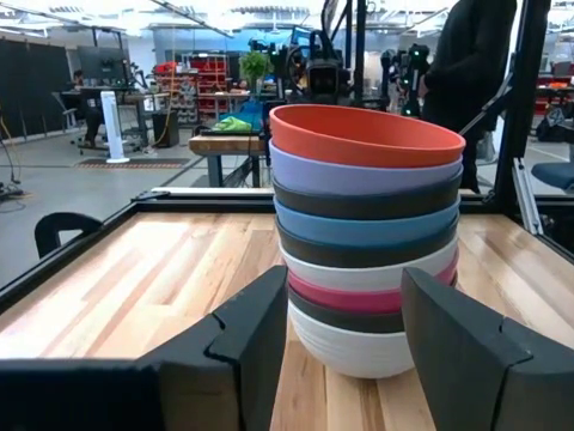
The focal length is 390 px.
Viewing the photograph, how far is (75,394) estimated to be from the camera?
0.036 metres

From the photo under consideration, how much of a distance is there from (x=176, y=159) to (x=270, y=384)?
5590 mm

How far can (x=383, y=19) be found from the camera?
14.750 ft

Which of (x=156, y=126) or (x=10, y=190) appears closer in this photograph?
(x=10, y=190)

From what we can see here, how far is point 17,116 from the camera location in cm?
523.2

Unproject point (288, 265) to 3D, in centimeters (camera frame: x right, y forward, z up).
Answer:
(0.2, 28.9, -3.7)

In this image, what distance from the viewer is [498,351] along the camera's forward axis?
0.060m

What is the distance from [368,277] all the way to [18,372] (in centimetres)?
23.6

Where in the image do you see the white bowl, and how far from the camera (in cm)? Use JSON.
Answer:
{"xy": [367, 350], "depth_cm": 27.1}

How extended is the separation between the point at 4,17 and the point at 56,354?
6.337 m

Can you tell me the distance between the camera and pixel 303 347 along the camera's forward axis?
38.0 cm

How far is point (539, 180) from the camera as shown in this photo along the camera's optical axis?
2.689m

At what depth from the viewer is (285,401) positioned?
0.316 metres

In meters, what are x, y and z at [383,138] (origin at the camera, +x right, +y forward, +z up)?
(0.090, 0.358, 0.072)

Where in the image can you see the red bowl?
(367, 135)

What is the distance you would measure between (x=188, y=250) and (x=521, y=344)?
58.2 cm

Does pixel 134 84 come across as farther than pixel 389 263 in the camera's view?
Yes

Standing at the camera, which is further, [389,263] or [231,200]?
[231,200]

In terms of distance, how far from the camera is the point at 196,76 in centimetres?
521.7
